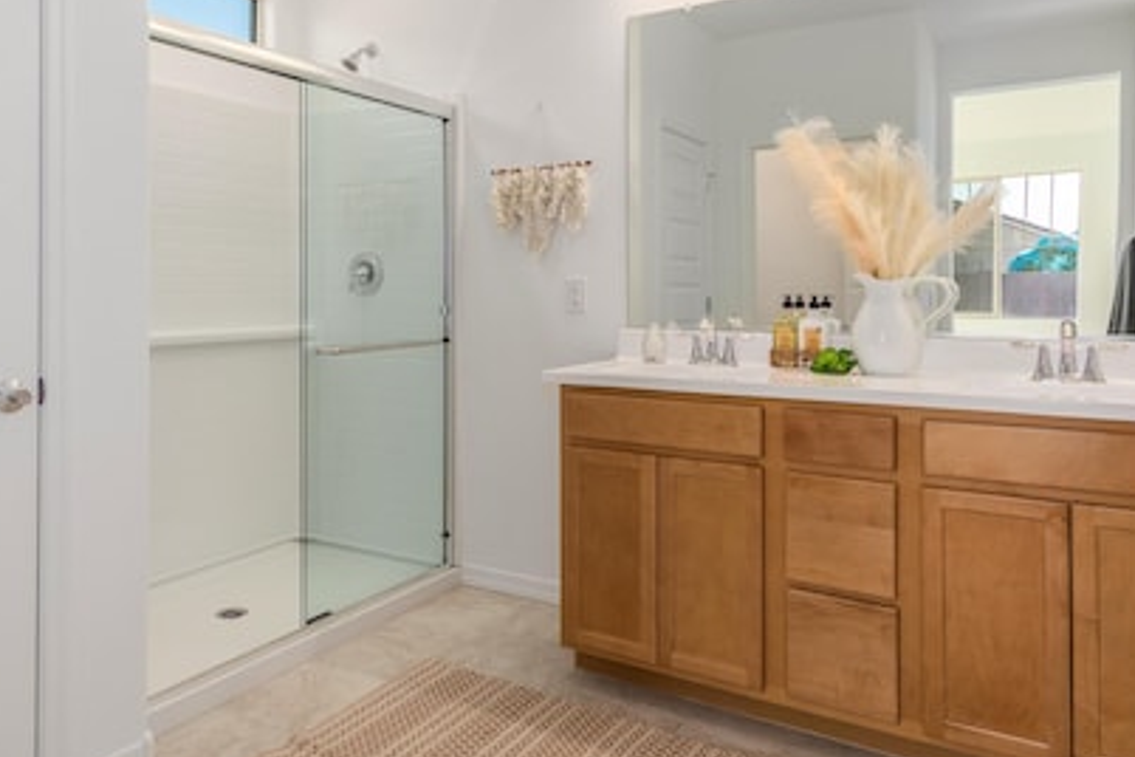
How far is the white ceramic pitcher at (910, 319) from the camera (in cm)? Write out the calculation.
Opposite edges: (856, 310), (952, 310)
Real span: about 25.6 cm
Span in pixels = 952 - 856 = 96 px
Focal length: about 920 px
Distance from the camera = focal length * real span / span in pixels = 920 * 25.6 / 96 = 245.3 cm
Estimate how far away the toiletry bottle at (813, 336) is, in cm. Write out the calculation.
Opposite edges: (810, 296), (809, 368)
Real span: about 21.0 cm
Span in pixels = sqrt((810 - 809)^2 + (368 - 296)^2) = 72 px
Distance from the camera = focal length * real span / span in pixels = 920 * 21.0 / 72 = 268.3 cm
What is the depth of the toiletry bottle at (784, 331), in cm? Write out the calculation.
Opposite edges: (784, 296), (784, 368)
Real span: about 21.8 cm
Span in pixels = 368 - 296 = 72 px
Distance from the camera = focal length * real span / span in pixels = 920 * 21.8 / 72 = 278.6 cm
